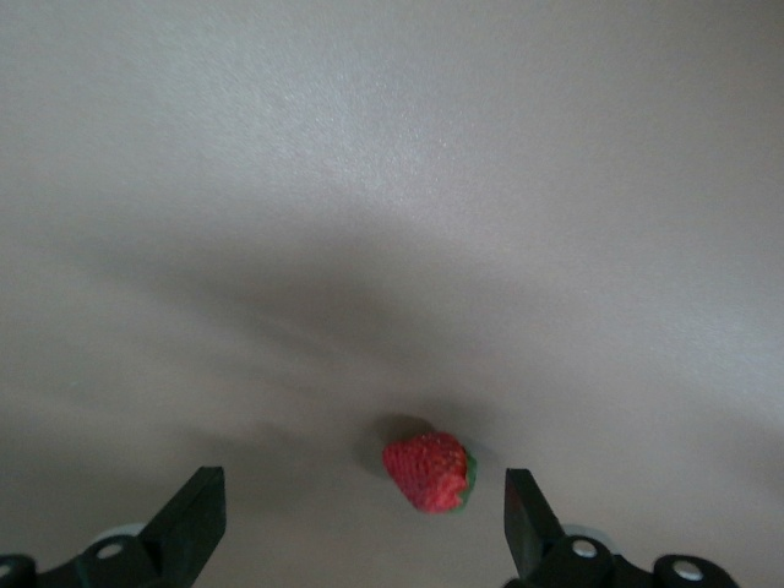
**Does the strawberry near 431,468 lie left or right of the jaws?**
Right

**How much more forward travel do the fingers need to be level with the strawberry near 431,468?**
About 2 centimeters

